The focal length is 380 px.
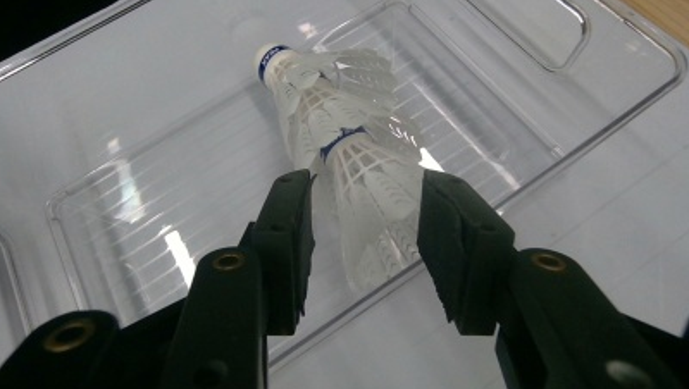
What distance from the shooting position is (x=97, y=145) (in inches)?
8.95

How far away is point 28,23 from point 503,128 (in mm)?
341

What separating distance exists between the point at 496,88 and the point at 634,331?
183 mm

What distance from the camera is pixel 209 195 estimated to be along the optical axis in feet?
0.68

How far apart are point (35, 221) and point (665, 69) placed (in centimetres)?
36.7

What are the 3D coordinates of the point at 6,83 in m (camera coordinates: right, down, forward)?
(-0.234, -0.077, 0.252)

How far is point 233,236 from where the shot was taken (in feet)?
0.64

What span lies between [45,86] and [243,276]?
273 millimetres

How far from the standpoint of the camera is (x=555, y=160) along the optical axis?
0.20 meters

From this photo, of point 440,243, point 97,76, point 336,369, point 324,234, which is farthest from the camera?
point 97,76

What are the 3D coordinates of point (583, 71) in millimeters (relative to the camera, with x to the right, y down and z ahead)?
(135, -70, 213)

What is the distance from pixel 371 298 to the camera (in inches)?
7.06

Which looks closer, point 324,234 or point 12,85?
point 324,234

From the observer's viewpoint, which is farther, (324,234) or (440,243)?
(324,234)

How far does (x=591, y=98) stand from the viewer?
0.677 feet

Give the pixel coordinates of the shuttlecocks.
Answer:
[352, 159]

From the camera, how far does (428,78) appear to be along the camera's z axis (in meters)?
0.22

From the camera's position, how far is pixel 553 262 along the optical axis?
0.236 feet
